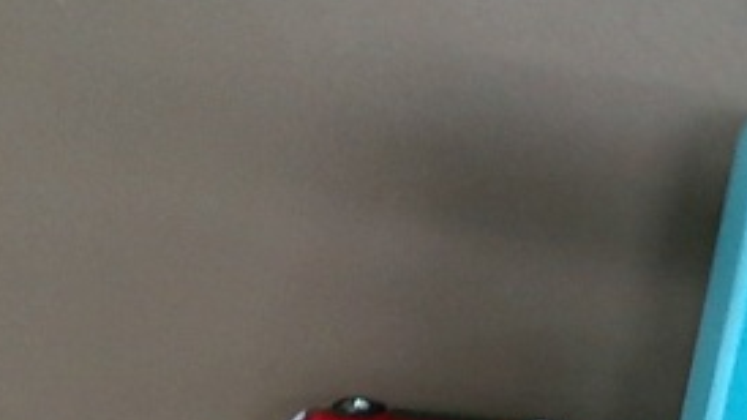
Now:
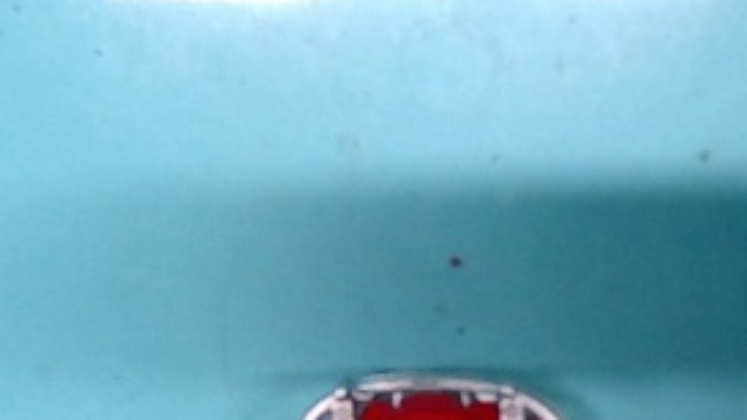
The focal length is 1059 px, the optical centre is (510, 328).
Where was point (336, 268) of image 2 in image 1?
out of view
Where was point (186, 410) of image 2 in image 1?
out of view
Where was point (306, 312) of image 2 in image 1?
out of view
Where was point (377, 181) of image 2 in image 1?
out of view
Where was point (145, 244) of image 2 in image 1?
out of view
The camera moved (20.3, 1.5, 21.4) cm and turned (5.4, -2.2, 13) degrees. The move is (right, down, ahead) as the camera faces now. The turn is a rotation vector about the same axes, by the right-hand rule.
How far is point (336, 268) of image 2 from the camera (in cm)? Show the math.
In image 1: out of view, so can't triangulate
Depth by eye ≈ 15.7 cm
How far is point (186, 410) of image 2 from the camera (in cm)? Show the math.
In image 1: out of view, so can't triangulate
Depth by eye ≈ 16.3 cm
